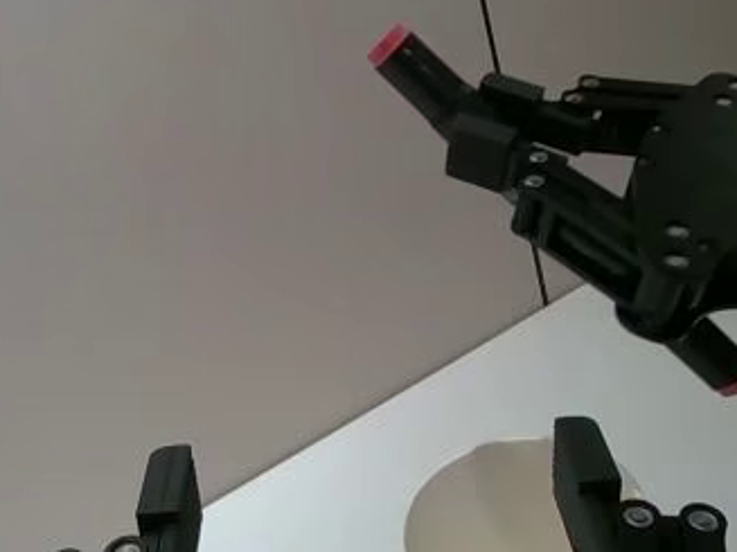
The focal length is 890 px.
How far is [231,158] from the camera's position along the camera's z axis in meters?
0.489

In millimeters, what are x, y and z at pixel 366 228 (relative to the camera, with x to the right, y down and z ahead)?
(-2, -30, 548)

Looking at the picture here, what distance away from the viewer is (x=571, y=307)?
0.626 metres

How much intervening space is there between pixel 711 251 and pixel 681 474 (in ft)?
0.982

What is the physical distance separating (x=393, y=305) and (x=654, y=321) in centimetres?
36.8

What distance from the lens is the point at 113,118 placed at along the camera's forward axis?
0.448 meters

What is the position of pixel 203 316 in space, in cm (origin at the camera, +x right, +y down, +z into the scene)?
(-9.4, 2.2, 51.0)

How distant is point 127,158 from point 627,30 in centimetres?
36.1

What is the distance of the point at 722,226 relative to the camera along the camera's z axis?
0.667 feet

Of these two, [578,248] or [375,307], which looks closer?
[578,248]

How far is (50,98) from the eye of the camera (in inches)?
16.89

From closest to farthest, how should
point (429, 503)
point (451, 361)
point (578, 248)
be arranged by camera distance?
point (578, 248)
point (429, 503)
point (451, 361)

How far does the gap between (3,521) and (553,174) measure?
0.397m

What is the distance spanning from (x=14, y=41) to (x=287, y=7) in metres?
0.147

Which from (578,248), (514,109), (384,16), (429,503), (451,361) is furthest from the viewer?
(451,361)

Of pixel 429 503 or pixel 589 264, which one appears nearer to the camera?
pixel 589 264

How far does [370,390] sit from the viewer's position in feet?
1.925

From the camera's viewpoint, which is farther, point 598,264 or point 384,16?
point 384,16

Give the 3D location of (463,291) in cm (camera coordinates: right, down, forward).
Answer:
(6.3, 0.9, 60.3)

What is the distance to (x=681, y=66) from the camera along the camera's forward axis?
2.126 feet

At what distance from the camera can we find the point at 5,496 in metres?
0.482

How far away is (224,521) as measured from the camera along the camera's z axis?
1.731 feet

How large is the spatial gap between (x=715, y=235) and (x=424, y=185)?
36.6 cm
